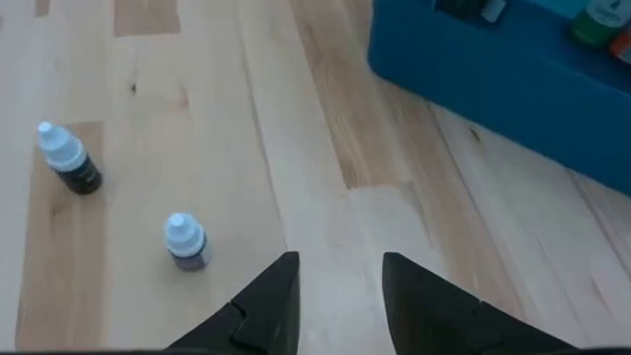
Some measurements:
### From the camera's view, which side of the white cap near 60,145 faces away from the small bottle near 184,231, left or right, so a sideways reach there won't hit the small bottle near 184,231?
left

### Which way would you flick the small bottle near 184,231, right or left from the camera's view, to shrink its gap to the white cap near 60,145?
left

